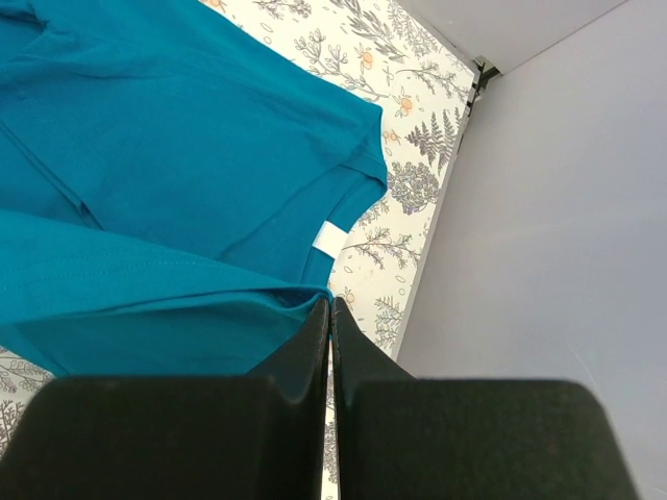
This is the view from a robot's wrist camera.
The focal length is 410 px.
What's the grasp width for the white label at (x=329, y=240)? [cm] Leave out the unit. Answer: 2.3
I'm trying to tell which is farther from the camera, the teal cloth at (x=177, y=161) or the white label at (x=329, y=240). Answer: white label
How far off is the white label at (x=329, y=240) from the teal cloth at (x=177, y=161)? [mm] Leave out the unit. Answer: 127
